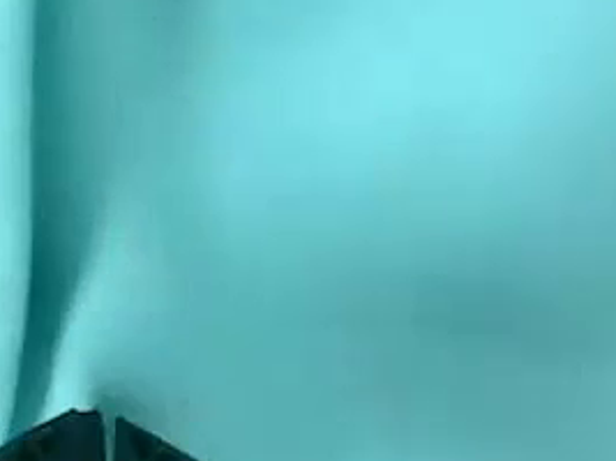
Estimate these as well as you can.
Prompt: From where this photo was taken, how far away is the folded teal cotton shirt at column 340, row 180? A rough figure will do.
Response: 14 centimeters.

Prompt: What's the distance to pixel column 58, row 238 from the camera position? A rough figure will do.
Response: 14 centimeters.

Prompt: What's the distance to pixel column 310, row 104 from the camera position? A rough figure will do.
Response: 13 centimeters.

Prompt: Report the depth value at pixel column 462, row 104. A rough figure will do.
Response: 14 centimeters.

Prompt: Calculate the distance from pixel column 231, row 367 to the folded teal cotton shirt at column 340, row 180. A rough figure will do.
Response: 3 centimeters.

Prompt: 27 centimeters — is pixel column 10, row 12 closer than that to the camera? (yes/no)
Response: Yes.

